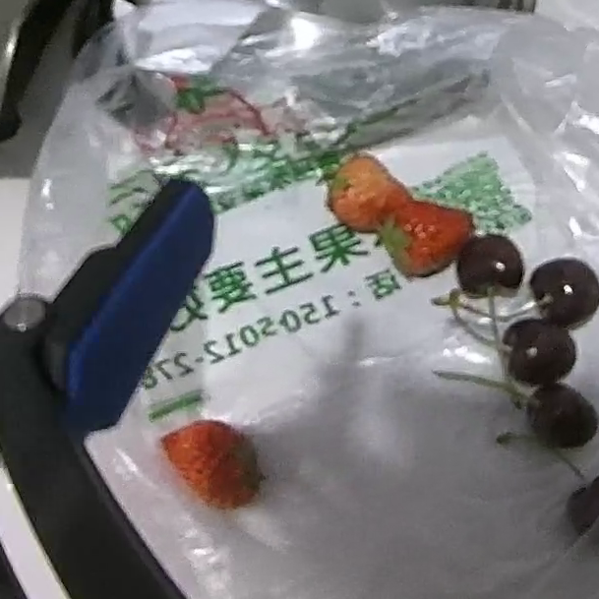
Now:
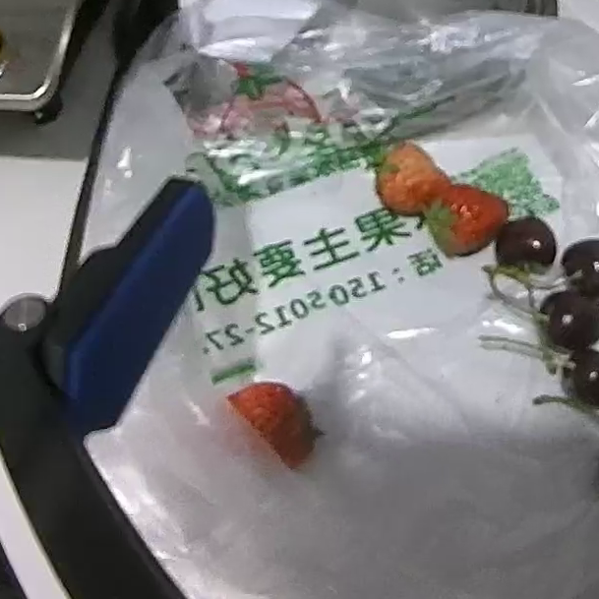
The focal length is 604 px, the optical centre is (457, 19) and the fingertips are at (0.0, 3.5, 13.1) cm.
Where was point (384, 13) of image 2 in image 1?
[339, 11]
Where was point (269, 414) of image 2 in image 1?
[206, 456]
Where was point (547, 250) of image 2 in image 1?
[512, 272]
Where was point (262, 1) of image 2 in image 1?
[202, 7]
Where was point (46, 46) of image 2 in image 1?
out of view
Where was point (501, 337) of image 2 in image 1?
[459, 371]
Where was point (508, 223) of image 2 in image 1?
[472, 240]
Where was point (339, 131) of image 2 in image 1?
[292, 141]
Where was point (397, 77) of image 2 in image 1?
[350, 82]
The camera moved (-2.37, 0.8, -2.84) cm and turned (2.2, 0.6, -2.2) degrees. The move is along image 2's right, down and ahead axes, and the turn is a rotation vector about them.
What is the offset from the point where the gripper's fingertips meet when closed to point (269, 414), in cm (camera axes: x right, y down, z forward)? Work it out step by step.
Same point in image 1: (206, 456)
Lens distortion: too large to triangulate
Estimated depth ≈ 16.6 cm
Right of the camera ≈ -6.4 cm
Down from the camera ≈ 13.4 cm
Offset = (right, down, depth) − fingertips = (-6.4, 13.4, 16.6) − (0.0, 3.5, 13.1) = (-6.4, 9.9, 3.5) cm
Between the fingers? no
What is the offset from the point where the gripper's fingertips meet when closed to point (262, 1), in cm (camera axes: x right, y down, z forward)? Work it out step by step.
Same point in image 1: (202, 7)
Lens distortion: too large to triangulate
Estimated depth ≈ 29.0 cm
Right of the camera ≈ -9.8 cm
Down from the camera ≈ -0.9 cm
Offset = (right, down, depth) − fingertips = (-9.8, -0.9, 29.0) − (0.0, 3.5, 13.1) = (-9.8, -4.4, 15.9) cm
Between the fingers? no
